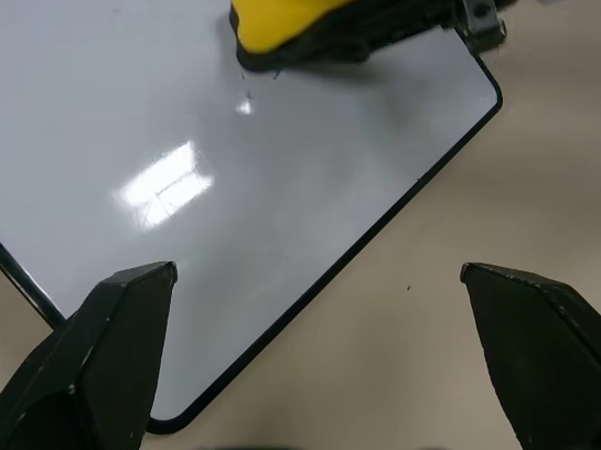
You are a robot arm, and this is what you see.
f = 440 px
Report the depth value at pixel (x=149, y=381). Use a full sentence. Pixel (x=149, y=381) sits 8.3cm from the camera.
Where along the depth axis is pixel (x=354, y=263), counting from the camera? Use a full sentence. Pixel (x=354, y=263) has a depth from the camera of 20.3cm.
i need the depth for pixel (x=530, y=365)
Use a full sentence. The range from the camera to pixel (x=530, y=365) is 7.6cm.
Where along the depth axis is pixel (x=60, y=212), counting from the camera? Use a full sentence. Seen from the camera, pixel (x=60, y=212) lies at a depth of 14.6cm.
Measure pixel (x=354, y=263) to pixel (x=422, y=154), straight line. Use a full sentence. The segment joining pixel (x=354, y=263) and pixel (x=422, y=154) has a length of 7.2cm.
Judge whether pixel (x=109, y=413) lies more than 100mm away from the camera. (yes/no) no
